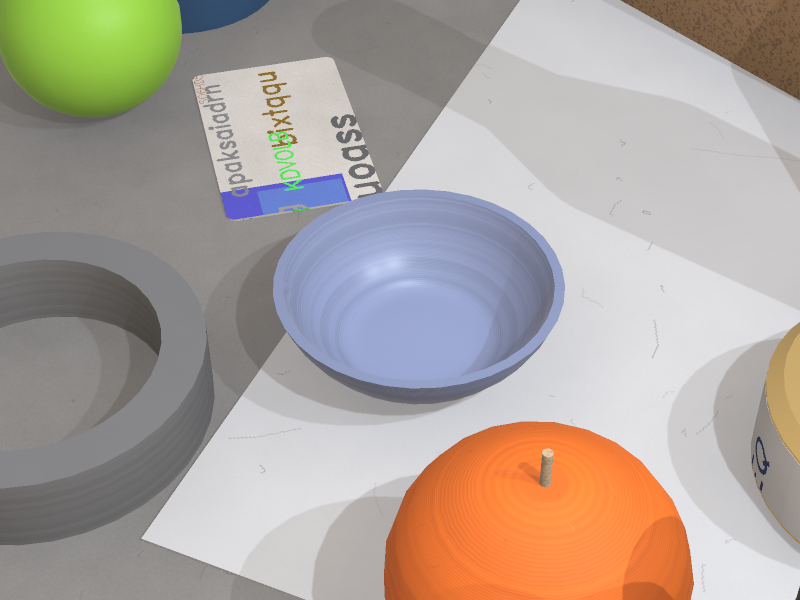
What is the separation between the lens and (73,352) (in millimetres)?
457

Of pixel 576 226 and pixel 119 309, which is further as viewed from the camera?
pixel 576 226

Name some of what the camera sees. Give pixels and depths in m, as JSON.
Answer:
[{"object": "card", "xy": [283, 139], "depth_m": 0.533}]

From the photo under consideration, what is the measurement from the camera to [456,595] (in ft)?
1.06

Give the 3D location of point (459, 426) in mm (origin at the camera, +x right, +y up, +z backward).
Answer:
(17, -37, -433)

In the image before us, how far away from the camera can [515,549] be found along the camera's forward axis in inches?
12.68

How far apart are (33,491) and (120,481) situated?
0.078ft

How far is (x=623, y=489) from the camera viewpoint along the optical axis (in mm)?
334

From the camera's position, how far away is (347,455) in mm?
425

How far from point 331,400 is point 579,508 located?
12.9cm

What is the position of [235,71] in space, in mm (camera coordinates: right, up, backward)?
(-62, 86, -563)

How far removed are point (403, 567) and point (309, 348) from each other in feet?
0.32

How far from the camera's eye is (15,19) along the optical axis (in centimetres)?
50.8

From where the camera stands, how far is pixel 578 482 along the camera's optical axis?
332 mm

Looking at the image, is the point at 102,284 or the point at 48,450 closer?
the point at 48,450

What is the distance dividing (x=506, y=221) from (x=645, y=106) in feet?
0.37

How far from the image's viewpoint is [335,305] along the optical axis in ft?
1.51

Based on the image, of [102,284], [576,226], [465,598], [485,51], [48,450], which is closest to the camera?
[465,598]
